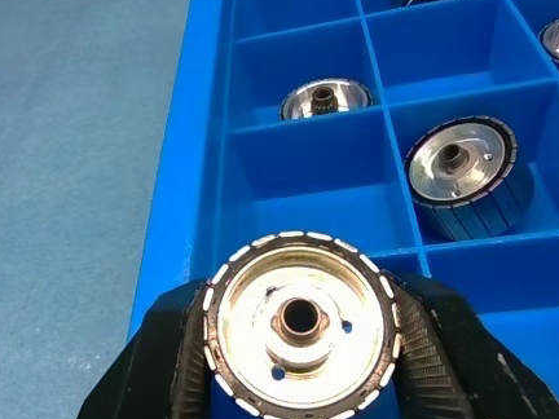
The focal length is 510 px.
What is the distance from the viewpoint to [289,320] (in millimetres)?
91

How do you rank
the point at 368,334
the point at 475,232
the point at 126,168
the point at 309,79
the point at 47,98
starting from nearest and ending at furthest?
1. the point at 368,334
2. the point at 475,232
3. the point at 309,79
4. the point at 126,168
5. the point at 47,98

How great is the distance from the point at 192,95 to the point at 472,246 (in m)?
0.094

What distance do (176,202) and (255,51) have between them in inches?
3.72

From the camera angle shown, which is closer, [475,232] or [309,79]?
[475,232]

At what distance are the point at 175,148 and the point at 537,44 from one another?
0.122m

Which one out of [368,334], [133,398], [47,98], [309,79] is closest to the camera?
[133,398]

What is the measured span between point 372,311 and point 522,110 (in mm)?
108

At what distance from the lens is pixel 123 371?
0.230 feet

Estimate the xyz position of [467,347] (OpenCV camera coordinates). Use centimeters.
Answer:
(2.6, 2.0, 7.2)

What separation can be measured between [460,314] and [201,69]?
0.122 meters

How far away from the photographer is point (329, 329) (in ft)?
0.294

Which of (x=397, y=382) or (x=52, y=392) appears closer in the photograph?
(x=397, y=382)

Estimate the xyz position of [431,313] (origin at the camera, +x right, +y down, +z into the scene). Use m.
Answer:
(0.024, 0.017, 0.080)

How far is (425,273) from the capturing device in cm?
13.7

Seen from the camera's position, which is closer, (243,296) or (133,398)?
(133,398)

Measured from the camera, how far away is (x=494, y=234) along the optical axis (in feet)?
0.520

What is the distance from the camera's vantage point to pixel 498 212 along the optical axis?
0.154 m

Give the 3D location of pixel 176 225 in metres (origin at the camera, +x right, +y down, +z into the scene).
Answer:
(-0.026, 0.004, 0.124)

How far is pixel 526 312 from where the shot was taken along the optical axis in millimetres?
154

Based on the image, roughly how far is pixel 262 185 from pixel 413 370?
0.375ft

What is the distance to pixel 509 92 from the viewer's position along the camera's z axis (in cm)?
16.2

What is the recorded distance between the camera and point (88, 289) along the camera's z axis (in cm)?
21.0
